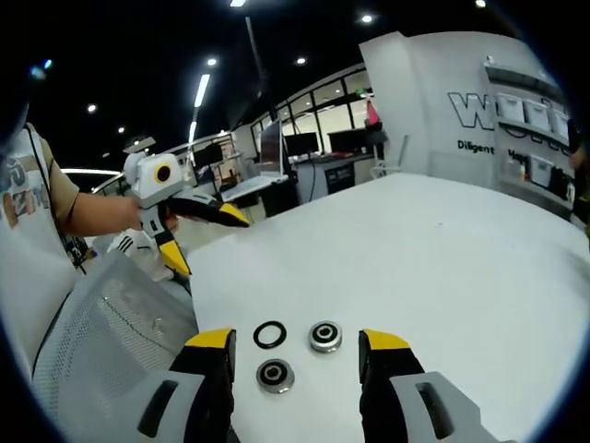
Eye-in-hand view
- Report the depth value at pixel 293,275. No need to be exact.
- Estimated at 14 inches.
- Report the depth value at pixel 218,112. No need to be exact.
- Estimated at 128 inches.
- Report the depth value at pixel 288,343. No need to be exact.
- Estimated at 9 inches.
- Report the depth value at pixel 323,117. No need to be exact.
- Estimated at 126 inches.
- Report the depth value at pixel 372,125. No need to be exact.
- Estimated at 74 inches.
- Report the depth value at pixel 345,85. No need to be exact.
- Estimated at 98 inches.
